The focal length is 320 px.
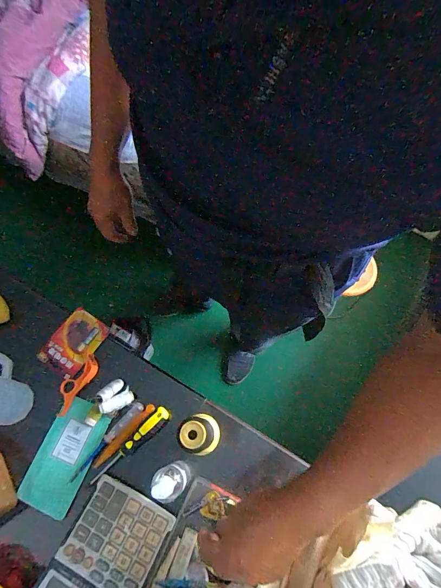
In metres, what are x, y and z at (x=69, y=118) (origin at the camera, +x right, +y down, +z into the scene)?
(-0.500, -0.579, 1.059)

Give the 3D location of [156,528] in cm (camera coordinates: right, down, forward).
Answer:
(-9.2, 33.6, 46.0)

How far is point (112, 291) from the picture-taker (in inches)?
23.89

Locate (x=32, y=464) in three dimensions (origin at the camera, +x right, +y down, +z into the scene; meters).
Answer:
(-0.298, 0.270, 0.507)

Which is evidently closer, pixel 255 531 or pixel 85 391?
pixel 255 531

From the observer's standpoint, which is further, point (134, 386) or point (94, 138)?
point (134, 386)

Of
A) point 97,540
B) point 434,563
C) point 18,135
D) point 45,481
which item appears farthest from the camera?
point 18,135

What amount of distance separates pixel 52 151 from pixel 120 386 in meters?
1.029

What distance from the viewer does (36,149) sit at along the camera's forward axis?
1138 mm

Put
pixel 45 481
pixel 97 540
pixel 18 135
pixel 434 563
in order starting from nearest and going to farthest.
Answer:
1. pixel 434 563
2. pixel 97 540
3. pixel 45 481
4. pixel 18 135

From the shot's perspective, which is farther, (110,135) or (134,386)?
(134,386)

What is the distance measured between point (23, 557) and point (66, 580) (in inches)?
3.42

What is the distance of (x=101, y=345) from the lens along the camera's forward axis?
22.91 inches

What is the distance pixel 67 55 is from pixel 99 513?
1232 mm

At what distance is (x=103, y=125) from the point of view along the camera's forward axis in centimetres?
49.6

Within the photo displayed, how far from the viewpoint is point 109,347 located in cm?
58.5

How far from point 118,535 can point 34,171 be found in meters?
1.166

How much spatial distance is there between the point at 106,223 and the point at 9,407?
1.125 ft

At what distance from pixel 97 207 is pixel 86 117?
2.388ft

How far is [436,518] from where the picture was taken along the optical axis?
0.461 m

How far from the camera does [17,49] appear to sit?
3.338ft

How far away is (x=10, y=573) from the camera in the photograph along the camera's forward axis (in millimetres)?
449

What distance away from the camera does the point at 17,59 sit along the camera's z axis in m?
1.014
